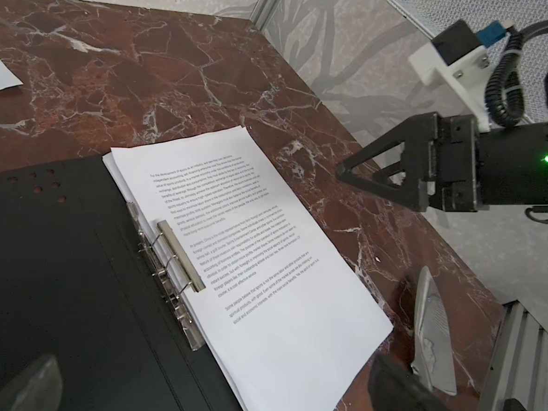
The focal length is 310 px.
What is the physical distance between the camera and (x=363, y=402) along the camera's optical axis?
328 mm

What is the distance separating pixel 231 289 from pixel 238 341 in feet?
0.147

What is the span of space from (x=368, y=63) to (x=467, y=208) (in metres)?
0.474

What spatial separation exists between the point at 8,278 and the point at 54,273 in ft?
0.099

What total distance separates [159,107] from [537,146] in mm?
362

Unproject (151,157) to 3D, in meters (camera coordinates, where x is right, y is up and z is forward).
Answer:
(-0.137, 0.050, 0.327)

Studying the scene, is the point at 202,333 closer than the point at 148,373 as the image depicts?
No

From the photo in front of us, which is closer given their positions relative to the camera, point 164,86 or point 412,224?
point 164,86

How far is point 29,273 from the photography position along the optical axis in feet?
0.679

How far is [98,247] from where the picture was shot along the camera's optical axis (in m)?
0.247

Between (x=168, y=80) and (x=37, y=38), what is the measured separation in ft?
0.550

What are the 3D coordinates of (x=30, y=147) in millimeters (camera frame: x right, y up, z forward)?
(-231, 52, 257)

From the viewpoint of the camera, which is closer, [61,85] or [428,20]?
[61,85]

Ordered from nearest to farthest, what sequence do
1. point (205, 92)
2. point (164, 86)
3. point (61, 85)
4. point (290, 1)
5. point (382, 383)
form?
point (382, 383), point (61, 85), point (164, 86), point (205, 92), point (290, 1)

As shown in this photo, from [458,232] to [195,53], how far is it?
552mm

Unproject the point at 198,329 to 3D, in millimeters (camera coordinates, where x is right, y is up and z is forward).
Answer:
(-66, -98, 263)

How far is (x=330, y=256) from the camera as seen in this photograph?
41.0 cm

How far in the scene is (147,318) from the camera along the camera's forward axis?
243mm

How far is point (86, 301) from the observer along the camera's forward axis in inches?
8.73

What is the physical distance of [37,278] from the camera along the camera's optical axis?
208mm

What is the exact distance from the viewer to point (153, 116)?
371mm

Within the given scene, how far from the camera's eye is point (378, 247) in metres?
0.487

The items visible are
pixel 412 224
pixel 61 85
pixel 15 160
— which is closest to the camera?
pixel 15 160
